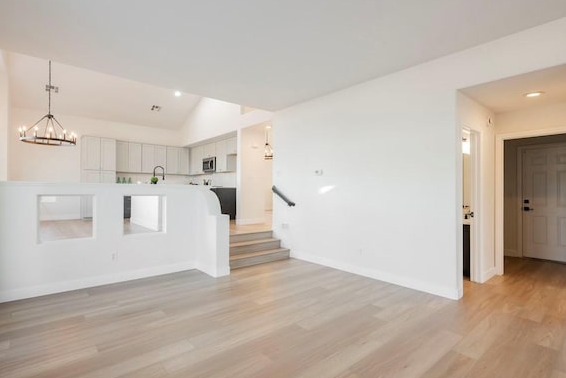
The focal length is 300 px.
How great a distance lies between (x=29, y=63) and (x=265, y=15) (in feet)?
22.2

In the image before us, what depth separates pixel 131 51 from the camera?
3412 mm

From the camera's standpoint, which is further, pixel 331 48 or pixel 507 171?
pixel 507 171

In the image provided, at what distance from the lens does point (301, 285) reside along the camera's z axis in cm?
401

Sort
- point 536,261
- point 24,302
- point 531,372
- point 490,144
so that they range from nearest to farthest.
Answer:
point 531,372 → point 24,302 → point 490,144 → point 536,261

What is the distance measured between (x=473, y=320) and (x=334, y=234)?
7.35 ft

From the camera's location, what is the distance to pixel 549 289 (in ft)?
13.0

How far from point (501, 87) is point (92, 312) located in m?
5.15

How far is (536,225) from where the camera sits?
561cm

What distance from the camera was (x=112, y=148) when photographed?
8873 mm

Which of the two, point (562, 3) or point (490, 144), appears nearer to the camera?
point (562, 3)

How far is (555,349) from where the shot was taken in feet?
8.24

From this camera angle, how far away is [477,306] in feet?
11.1

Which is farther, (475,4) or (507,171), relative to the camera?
(507,171)

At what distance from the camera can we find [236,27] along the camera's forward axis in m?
2.98

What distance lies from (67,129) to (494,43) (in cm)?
980

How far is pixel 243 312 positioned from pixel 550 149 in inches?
238

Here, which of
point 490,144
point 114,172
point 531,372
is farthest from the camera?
point 114,172

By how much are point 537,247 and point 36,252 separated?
7843 mm

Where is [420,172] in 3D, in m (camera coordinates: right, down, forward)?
(1.75, -0.21, 3.90)

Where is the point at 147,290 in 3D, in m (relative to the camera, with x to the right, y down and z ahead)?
(-1.73, 1.29, 3.71)

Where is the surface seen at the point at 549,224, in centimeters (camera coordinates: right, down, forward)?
(470, 63, 547)

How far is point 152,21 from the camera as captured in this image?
2833mm
